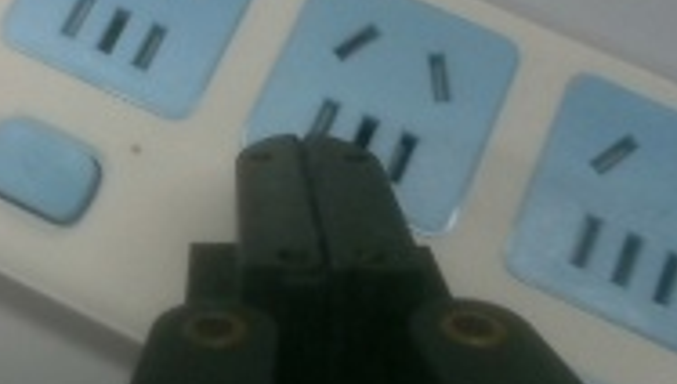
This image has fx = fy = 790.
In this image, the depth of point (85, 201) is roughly 4.4 in.
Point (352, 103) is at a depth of 4.7 in.
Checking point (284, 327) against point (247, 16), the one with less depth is point (284, 327).
